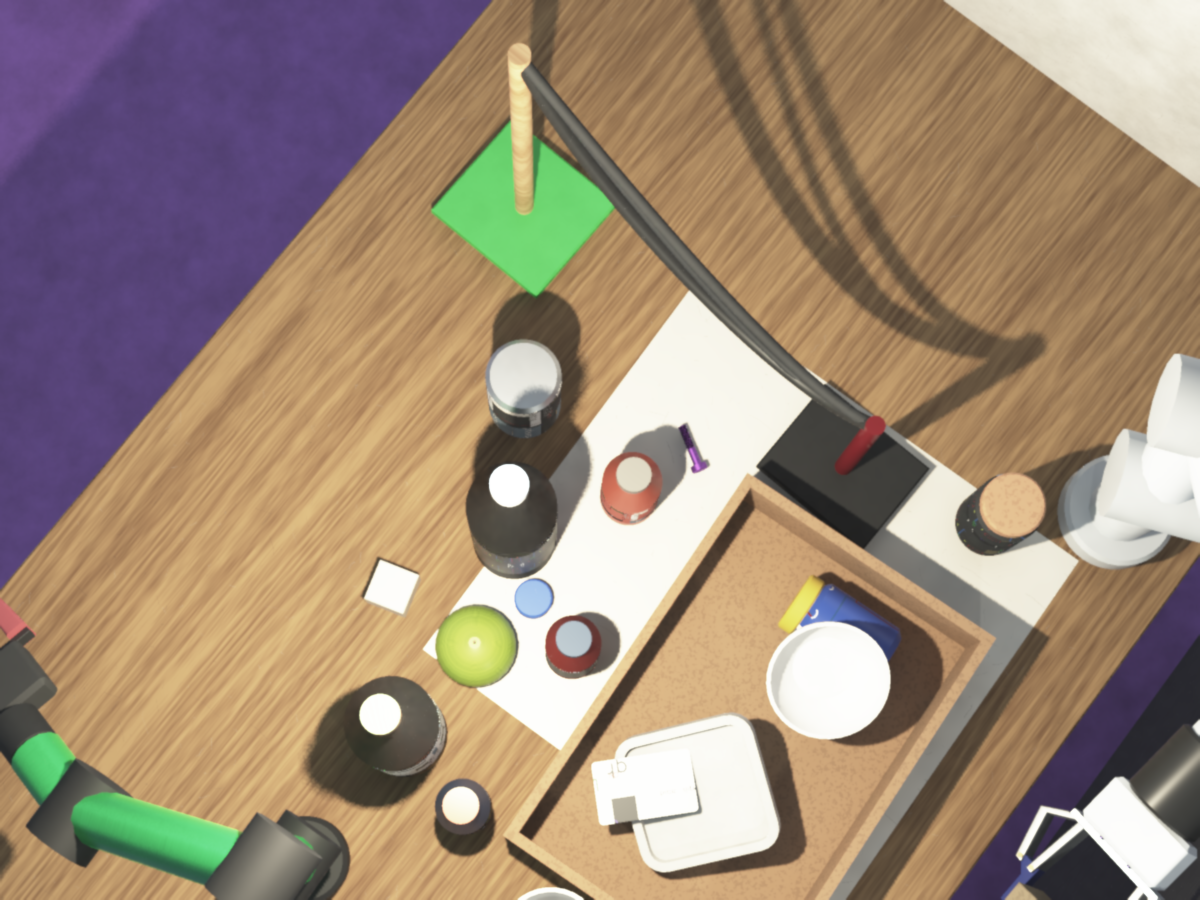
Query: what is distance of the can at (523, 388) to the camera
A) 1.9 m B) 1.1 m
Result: A
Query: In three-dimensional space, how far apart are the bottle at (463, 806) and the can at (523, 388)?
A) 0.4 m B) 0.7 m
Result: A
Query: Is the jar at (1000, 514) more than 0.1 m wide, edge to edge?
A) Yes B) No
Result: B
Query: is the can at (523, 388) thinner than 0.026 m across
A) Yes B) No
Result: B
